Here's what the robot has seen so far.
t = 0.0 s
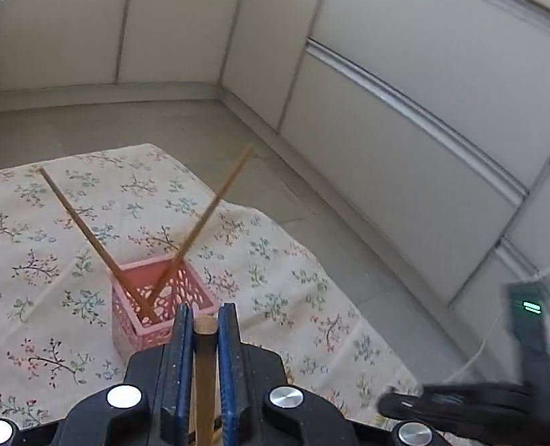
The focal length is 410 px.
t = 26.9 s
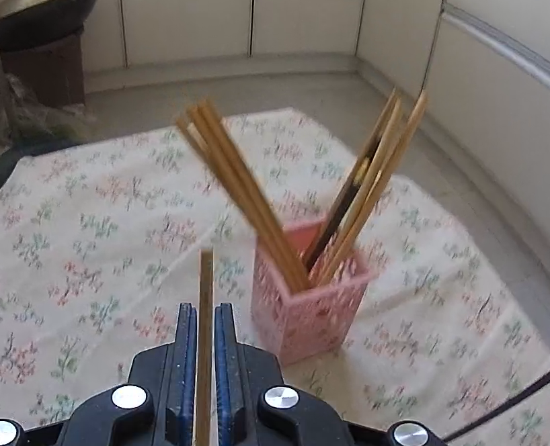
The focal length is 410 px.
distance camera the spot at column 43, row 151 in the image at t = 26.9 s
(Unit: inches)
Estimated at 31.1 inches.

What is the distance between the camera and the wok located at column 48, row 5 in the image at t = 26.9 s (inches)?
27.0 inches from the camera.

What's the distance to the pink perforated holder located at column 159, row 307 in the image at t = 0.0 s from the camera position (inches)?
Around 14.7 inches.

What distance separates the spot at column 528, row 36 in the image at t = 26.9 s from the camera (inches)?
About 28.2 inches from the camera.

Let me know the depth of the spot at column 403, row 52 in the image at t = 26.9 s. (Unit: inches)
45.6 inches from the camera.

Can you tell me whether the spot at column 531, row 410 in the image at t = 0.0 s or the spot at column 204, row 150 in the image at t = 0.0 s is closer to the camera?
The spot at column 531, row 410 in the image at t = 0.0 s sits closer.

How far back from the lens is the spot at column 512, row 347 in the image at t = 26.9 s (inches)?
Approximately 15.0 inches.

